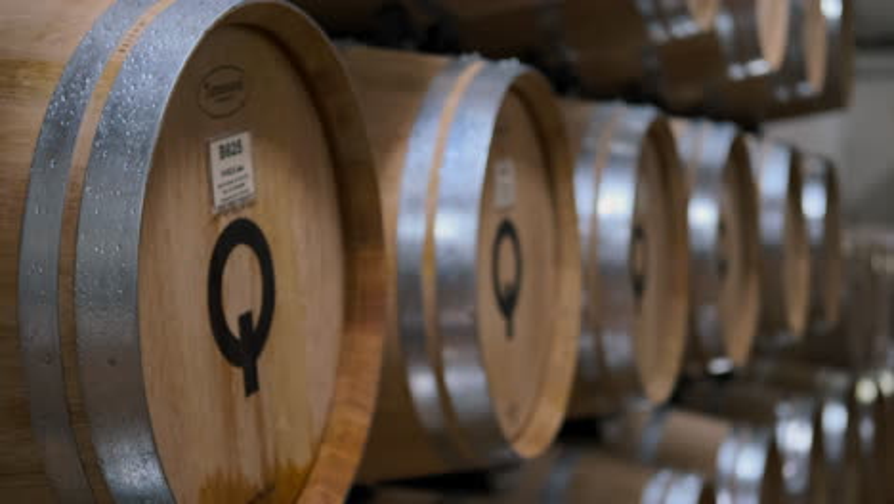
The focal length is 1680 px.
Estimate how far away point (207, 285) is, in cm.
192.1
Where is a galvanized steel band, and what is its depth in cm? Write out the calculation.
Position in the image: (415, 264)
Edge pixels: (430, 84), (442, 455)
Apparent size = sqrt((442 - 430)^2 + (455 - 84)^2) = 371 px
Real size: about 53.6 cm
Depth = focal length * real size / apparent size = 1680 * 53.6 / 371 = 242.7 cm
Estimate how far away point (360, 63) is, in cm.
256.5
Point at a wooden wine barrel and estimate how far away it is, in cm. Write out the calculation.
Position in the image: (470, 260)
Edge pixels: (467, 58), (478, 466)
Apparent size = sqrt((478 - 467)^2 + (466 - 58)^2) = 408 px
Real size: about 61.6 cm
Depth = focal length * real size / apparent size = 1680 * 61.6 / 408 = 253.6 cm
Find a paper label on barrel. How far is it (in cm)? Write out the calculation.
Position in the image: (232, 170)
Edge pixels: (230, 209), (235, 134)
Apparent size = sqrt((235 - 230)^2 + (209 - 134)^2) = 75 px
Real size: about 8.8 cm
Depth = focal length * real size / apparent size = 1680 * 8.8 / 75 = 197.1 cm
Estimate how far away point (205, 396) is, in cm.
191.2
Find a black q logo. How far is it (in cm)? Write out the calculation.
Position in the image: (247, 327)
Edge pixels: (239, 220), (245, 396)
Apparent size = sqrt((245 - 239)^2 + (396 - 220)^2) = 176 px
Real size: about 21.0 cm
Depth = focal length * real size / apparent size = 1680 * 21.0 / 176 = 200.5 cm
